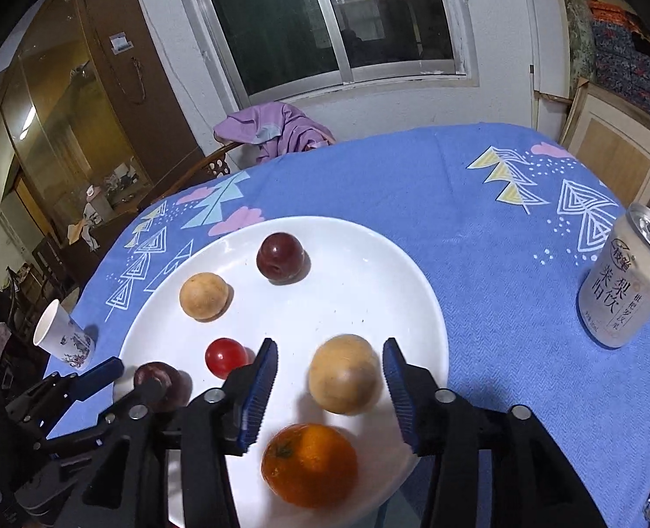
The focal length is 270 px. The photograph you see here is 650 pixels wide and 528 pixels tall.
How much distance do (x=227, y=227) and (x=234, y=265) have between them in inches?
4.07

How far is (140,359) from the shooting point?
189 mm

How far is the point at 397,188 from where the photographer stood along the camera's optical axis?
29.1 cm

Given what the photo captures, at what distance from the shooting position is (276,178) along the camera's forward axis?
1.247 feet

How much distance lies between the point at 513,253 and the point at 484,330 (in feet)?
0.272

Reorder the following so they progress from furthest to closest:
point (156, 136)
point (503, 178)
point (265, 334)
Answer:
point (156, 136), point (503, 178), point (265, 334)

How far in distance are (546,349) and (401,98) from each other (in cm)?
116.3

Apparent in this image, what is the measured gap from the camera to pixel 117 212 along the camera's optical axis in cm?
91.4

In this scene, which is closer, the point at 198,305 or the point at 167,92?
the point at 198,305

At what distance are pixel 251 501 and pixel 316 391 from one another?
88 mm

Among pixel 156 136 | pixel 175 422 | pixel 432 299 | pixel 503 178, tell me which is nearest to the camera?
pixel 175 422

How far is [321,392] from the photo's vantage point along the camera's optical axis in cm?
11.6

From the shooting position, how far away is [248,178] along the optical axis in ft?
1.345

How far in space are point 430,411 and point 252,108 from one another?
1.080m

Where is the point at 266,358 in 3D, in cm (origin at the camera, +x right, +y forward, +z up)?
(-2.2, 9.7, -3.6)

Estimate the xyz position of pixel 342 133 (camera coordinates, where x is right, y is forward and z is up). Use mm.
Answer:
(77, 1138, 602)

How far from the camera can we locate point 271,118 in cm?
85.6

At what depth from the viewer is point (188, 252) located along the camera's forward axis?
12.84 inches

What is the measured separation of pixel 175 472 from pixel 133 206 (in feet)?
3.519

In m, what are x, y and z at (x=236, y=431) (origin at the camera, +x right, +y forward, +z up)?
(-0.025, 0.062, -0.047)

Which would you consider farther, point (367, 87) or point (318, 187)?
point (367, 87)

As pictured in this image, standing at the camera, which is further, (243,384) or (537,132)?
(537,132)

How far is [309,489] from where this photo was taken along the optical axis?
0.084 meters
